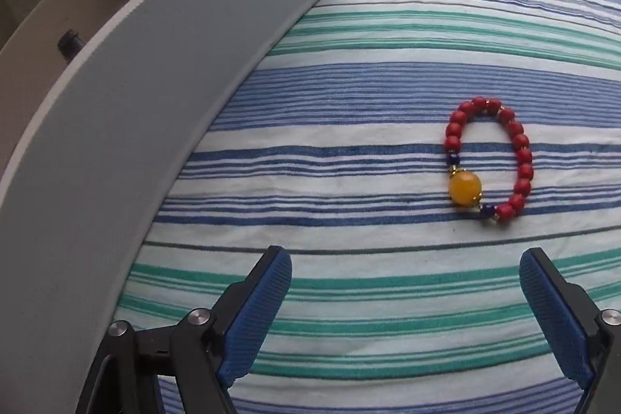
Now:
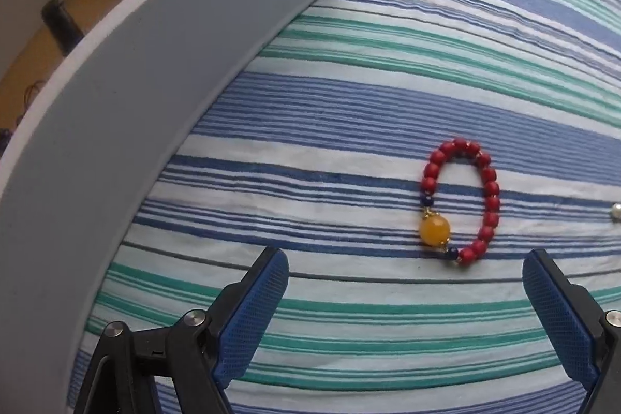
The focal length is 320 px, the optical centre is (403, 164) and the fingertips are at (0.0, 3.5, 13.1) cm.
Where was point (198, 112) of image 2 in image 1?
[213, 111]
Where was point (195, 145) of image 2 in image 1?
[213, 141]
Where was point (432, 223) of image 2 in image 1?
[461, 179]
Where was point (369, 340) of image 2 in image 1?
[405, 317]
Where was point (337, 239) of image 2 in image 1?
[361, 211]
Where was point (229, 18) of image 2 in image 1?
[232, 18]
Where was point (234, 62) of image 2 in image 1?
[243, 62]
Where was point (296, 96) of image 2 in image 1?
[308, 83]
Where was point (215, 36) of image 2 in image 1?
[220, 35]
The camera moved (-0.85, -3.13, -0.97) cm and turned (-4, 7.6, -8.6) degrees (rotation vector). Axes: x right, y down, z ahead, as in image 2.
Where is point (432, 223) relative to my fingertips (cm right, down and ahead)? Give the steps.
Match in image 1: (461, 179)
Lens distortion: small
Without the rotation = (461, 179) rotated by (4, -7.6, 8.6) degrees = (417, 162)
Disparity in y = 162 - 223 = -61 px
Pixels from centre = 162 - 164 = -2 px
Depth = (focal length * move down - pixels from centre * move ahead) / disparity = (320 * (-3.13) - (-2) * (-0.97)) / (-61) = (-1001.6 - 1.94) / (-61) = -1003.54 / (-61) = 16.5 cm
Right of the camera = (x - centre x) * depth / focal length = (432 - 403) * 16.5 / 320 = 1.5 cm
Down from the camera = (y - centre y) * depth / focal length = (223 - 164) * 16.5 / 320 = 3.0 cm
Offset = (right, down, depth) - fingertips = (1.5, 3.0, 16.5) - (0.0, 3.5, 13.1) = (1.5, -0.5, 3.4) cm
Between the fingers? no
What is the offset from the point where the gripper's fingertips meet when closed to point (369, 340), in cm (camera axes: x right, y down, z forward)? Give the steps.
Match in image 1: (405, 317)
Lens distortion: too large to triangulate
Estimated depth ~ 14.0 cm
Right of the camera ~ -1.7 cm
Down from the camera ~ 8.7 cm
Offset = (right, down, depth) - fingertips = (-1.7, 8.7, 14.0) - (0.0, 3.5, 13.1) = (-1.7, 5.2, 0.9) cm
Between the fingers? no
